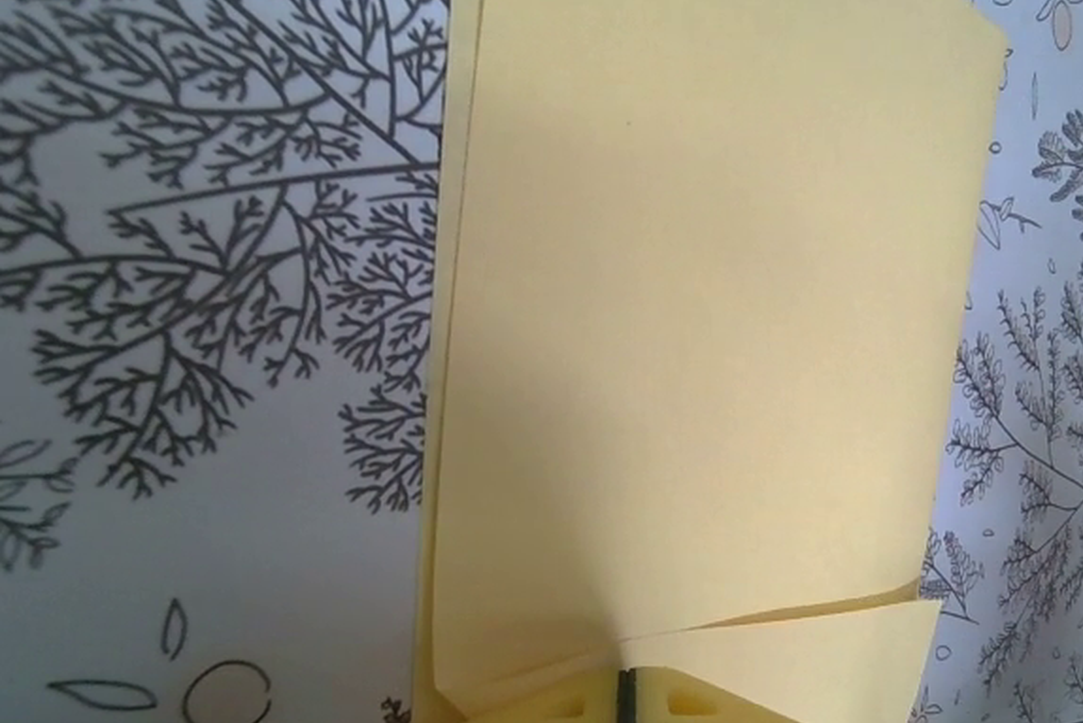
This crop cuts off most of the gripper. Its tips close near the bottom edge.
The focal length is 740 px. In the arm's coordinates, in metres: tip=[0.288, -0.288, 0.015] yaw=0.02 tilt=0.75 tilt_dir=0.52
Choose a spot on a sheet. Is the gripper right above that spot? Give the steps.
Sheet: at (699, 319)
Spot straight below the gripper: (614, 696)
Error right in the image ≈ 0.013 m
Error up in the image ≈ 0.049 m
Image right, in the arm's axes = (cos(yaw), sin(yaw)) = (cos(0.02), sin(0.02)) = (1.000, 0.020)
Image up, in the arm's axes = (-sin(yaw), cos(yaw)) = (-0.020, 1.000)
Move = error right × image right + error up × image up = 0.013 × (1.000, 0.020) + 0.049 × (-0.020, 1.000) = (0.012, 0.049) m
Goal = tip + move = (0.288, -0.288) + (0.012, 0.049) = (0.300, -0.239) m
Length of the move = √(0.012² + 0.049²) = 0.050 m
Lined up (within 0.02 m)? 0.050 ≥ 0.02, so no
